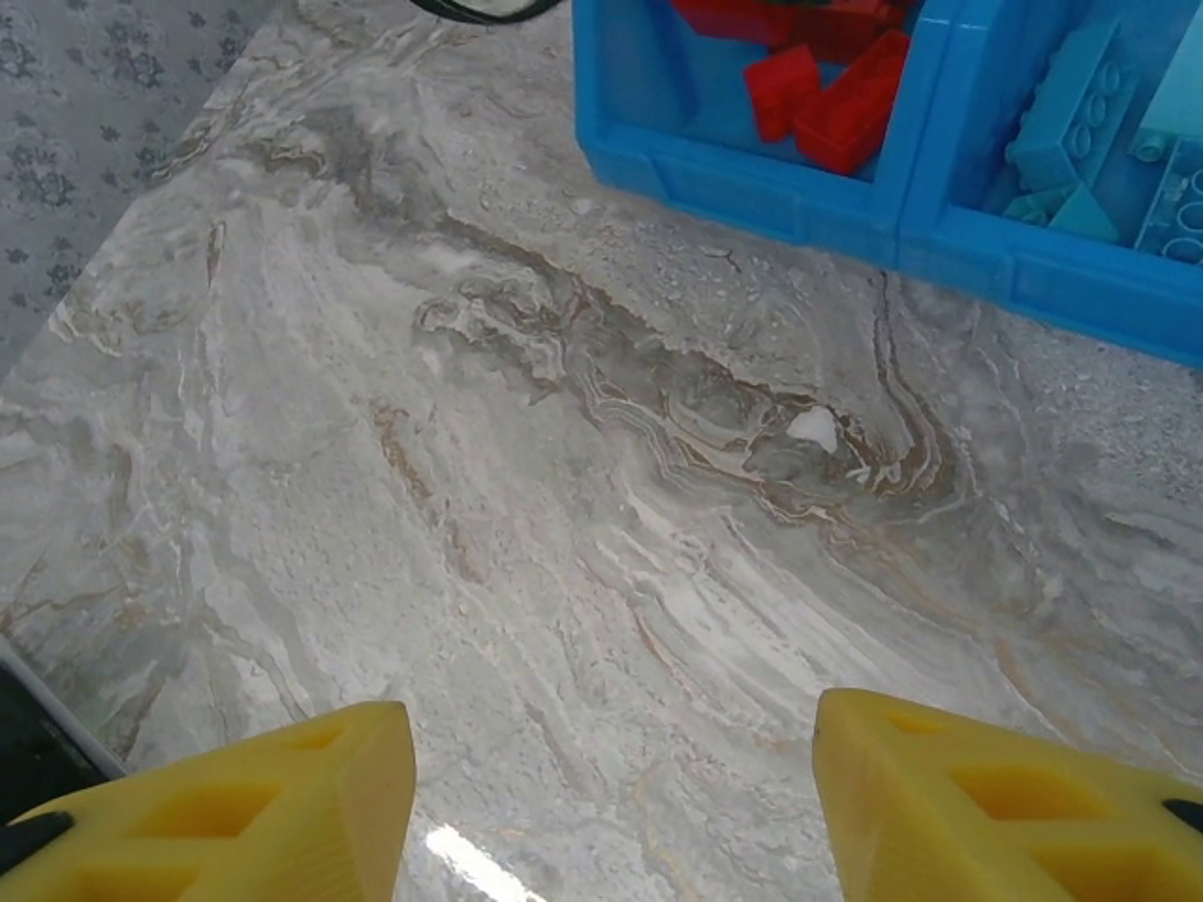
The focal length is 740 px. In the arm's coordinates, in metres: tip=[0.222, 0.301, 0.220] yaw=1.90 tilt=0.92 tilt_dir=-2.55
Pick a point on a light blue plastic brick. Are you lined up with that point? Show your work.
Light blue plastic brick: at (1072, 121)
Where the gripper would land if lowered vertically: (796, 764)
Offset right in the picture ≈ 0.142 m
Offset up in the picture ≈ 0.230 m
Picture right, in the arm's axes = (cos(yaw), sin(yaw)) = (cos(1.90), sin(1.90)) = (-0.323, 0.946)
Picture up, in the arm's axes = (-sin(yaw), cos(yaw)) = (-0.946, -0.323)
Move = offset right × picture right + offset up × picture up = 0.142 × (-0.323, 0.946) + 0.230 × (-0.946, -0.323) = (-0.263, 0.060) m
Target = tip + move = (0.222, 0.301) + (-0.263, 0.060) = (-0.041, 0.361) m
Length of the move = √((-0.263)² + 0.060²) = 0.270 m
Lined up (within 0.02 m)? 0.270 ≥ 0.02, so no
